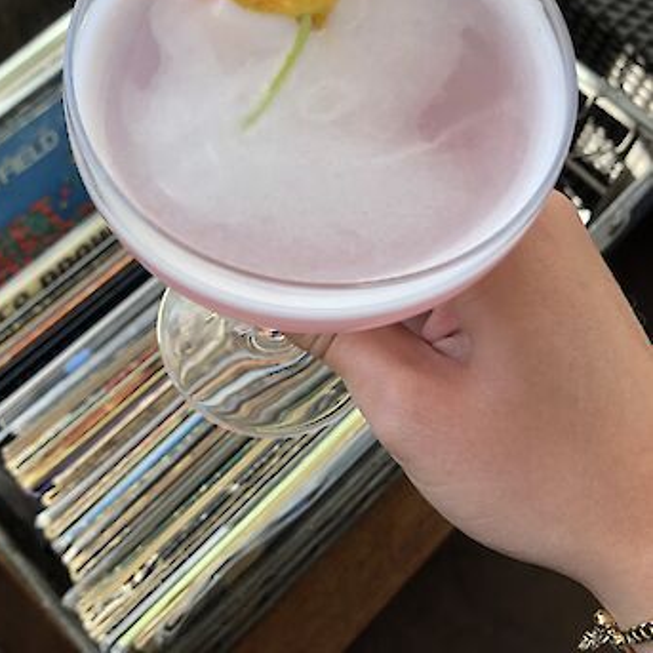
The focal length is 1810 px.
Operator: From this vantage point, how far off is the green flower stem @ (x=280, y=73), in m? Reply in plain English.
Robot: It's 0.403m away.
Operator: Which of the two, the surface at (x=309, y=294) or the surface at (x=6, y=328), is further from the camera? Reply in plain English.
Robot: That's the surface at (x=6, y=328).
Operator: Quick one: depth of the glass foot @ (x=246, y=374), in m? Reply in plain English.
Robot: 0.528m.
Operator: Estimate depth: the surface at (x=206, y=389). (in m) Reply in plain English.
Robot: Depth: 0.515m.
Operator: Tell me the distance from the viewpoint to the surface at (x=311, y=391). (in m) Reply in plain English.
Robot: I'd say 0.522m.
